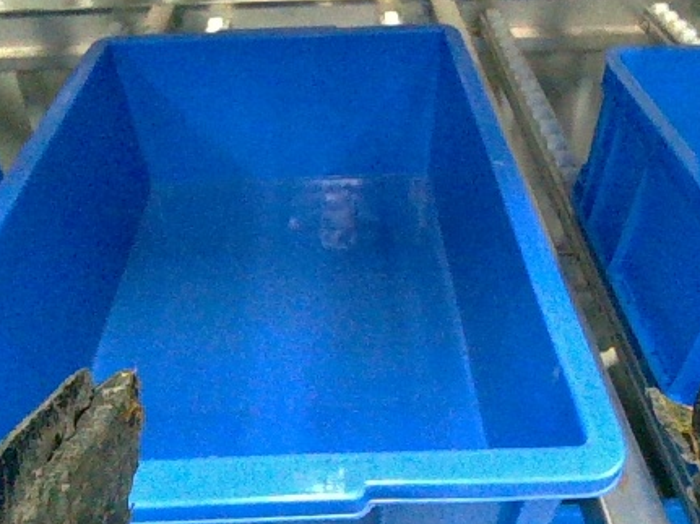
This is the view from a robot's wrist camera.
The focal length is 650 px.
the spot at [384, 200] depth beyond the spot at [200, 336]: 15.9 centimetres
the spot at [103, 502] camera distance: 8.9 centimetres
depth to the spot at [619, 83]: 56.7 centimetres
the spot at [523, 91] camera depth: 79.8 centimetres
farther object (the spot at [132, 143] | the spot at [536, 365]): the spot at [132, 143]
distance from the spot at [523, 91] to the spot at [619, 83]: 23.8 centimetres
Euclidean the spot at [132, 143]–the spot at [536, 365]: 50.8 centimetres
